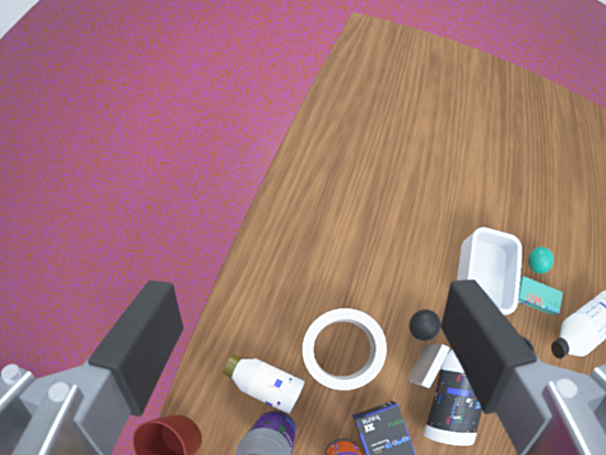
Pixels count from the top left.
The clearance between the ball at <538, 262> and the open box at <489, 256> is 1.3 inches.
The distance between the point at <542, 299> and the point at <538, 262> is 2.3 inches.
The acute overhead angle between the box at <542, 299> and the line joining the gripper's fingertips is 24 deg.
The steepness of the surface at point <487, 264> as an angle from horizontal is 0 deg.
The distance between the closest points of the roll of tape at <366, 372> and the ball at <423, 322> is 1.6 inches.
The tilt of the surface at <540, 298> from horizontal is 1 deg.
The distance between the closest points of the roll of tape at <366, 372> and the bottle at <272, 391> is 0.6 inches.
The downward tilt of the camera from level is 70 deg.
